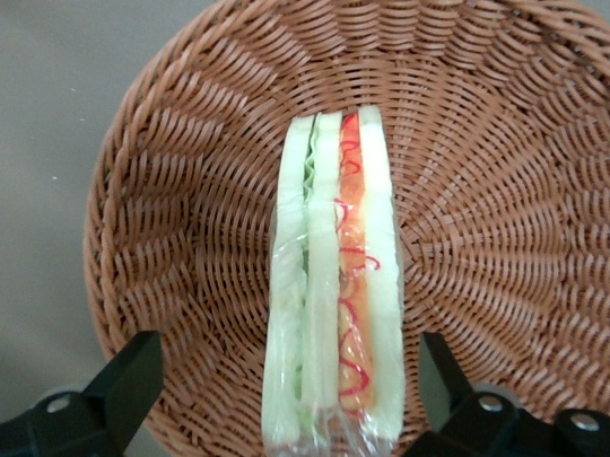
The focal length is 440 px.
**Question:** how far do the fingers have to go forward to get to the basket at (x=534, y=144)
**Answer:** The basket: 9.3cm.

**Question:** How far must the end effector travel sideways and vertically to aim directly at the basket?
**Answer:** Shift it 13.0cm to the right and 6.8cm up.

